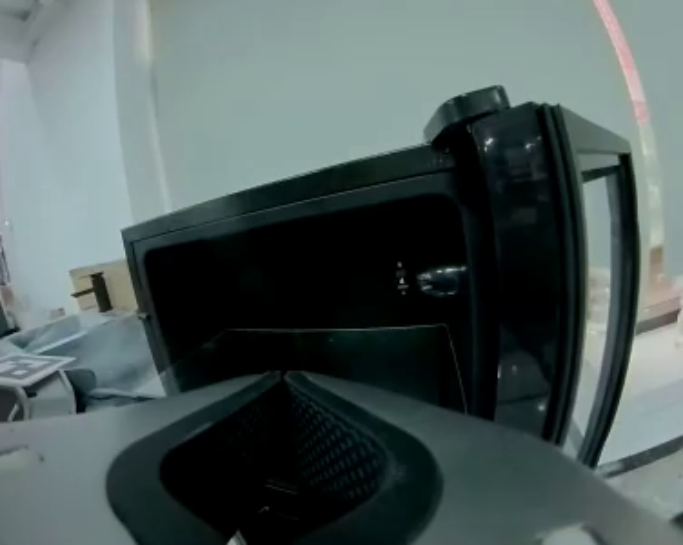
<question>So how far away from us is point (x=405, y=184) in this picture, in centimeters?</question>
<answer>About 16.2 cm</answer>
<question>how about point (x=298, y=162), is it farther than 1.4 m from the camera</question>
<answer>No</answer>
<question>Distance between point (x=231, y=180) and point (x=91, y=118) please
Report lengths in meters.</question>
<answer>About 0.735 m</answer>
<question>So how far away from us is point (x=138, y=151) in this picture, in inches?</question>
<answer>About 31.2 in</answer>
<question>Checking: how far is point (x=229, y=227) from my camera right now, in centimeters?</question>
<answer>About 20.4 cm</answer>
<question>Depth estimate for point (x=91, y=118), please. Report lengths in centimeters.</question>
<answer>About 74.1 cm</answer>
